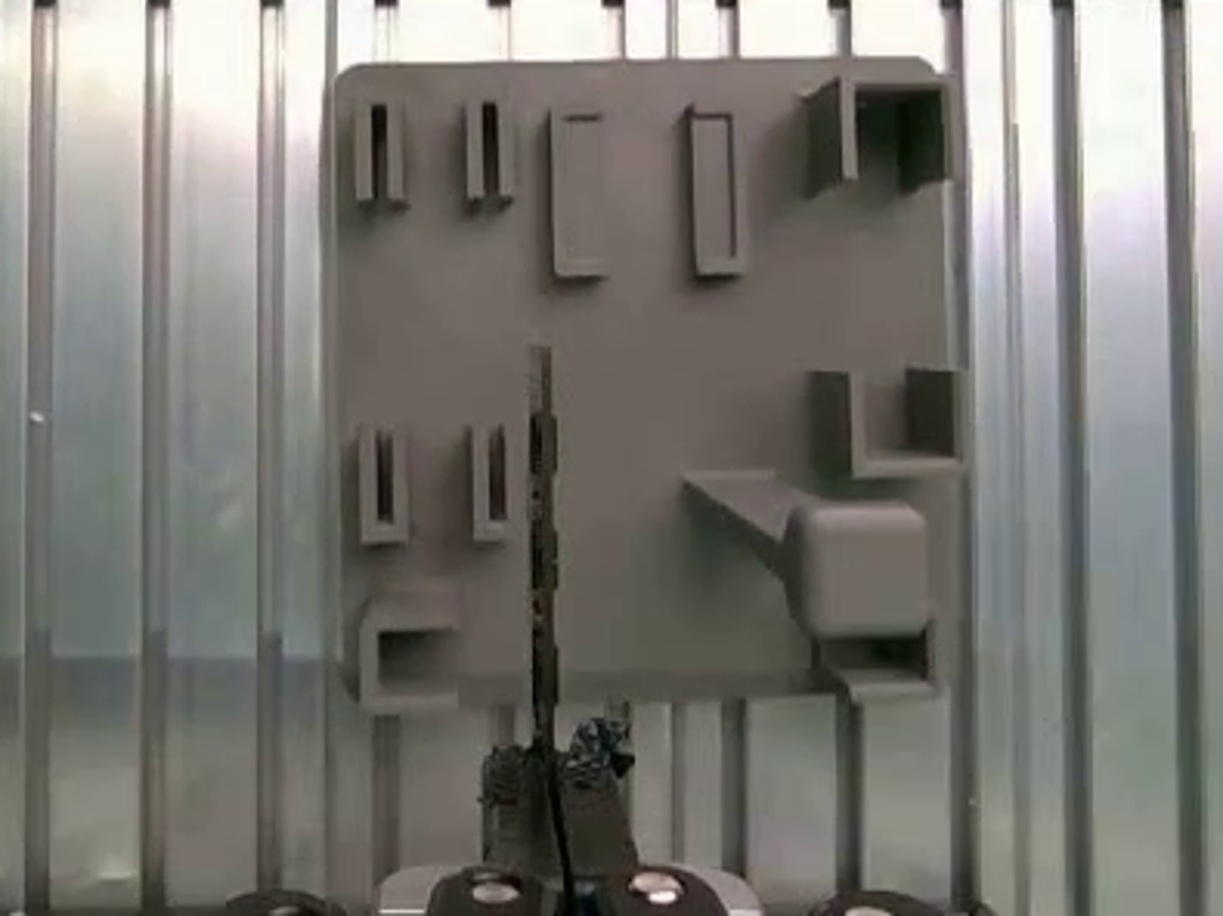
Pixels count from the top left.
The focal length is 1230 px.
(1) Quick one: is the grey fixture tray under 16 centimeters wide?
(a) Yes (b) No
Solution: (b)
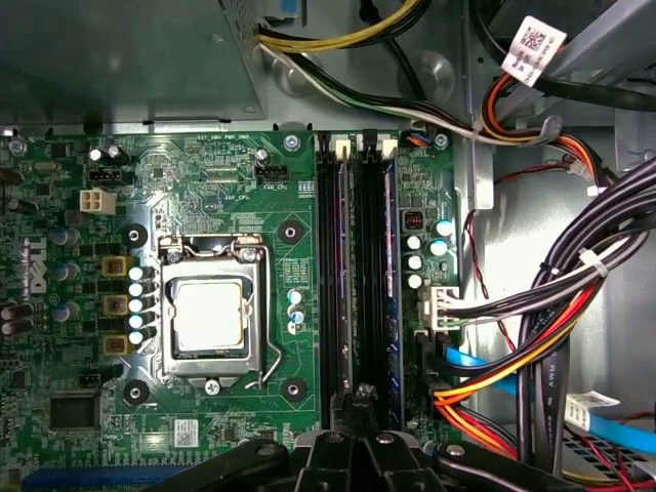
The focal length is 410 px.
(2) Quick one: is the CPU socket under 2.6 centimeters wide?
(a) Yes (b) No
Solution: (b)
